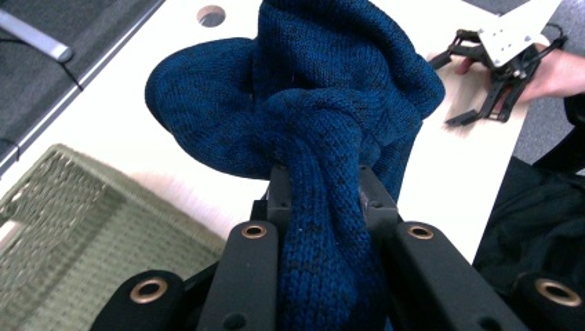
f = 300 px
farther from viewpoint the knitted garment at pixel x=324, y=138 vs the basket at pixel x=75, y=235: basket
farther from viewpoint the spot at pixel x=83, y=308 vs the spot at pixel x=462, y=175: spot at pixel x=462, y=175
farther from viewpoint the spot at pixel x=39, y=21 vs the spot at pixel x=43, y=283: spot at pixel x=39, y=21
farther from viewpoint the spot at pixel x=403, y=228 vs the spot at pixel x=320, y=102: spot at pixel x=320, y=102
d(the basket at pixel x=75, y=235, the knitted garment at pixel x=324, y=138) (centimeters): 42.4
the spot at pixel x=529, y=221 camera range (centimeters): 47.8
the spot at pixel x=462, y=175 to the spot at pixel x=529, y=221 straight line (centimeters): 16.8
